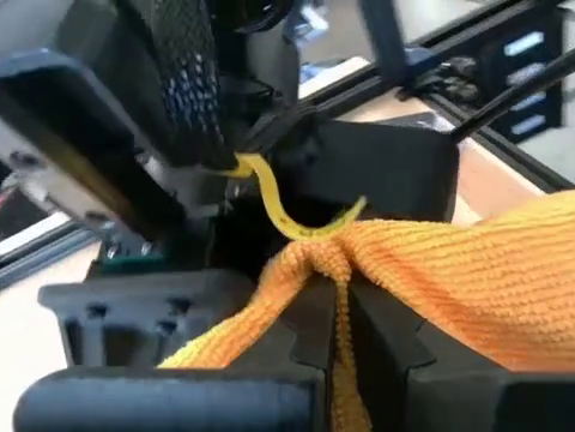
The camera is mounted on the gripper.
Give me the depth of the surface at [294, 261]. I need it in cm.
9.3 cm.
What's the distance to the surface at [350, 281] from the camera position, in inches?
3.7 in.
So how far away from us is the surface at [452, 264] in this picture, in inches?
3.7 in.
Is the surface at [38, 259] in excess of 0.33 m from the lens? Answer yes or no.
Yes.
